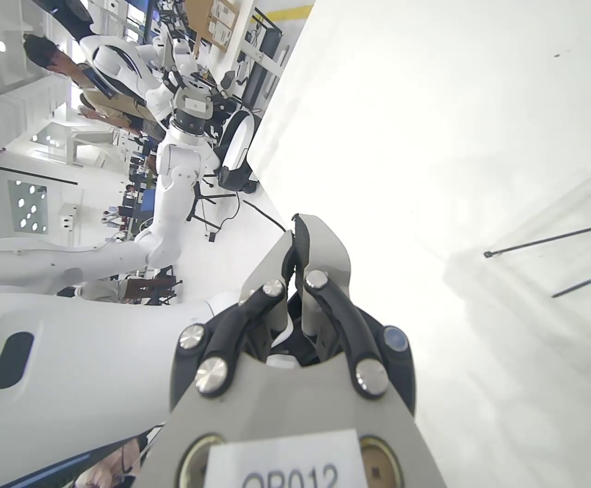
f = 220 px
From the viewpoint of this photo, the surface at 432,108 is 26.8 centimetres away.
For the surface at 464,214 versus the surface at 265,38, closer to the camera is the surface at 464,214.
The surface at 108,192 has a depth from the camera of 428.4 centimetres.
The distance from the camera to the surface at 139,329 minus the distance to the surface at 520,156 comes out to 17.7 centimetres.
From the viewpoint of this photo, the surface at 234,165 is 175.8 centimetres away.
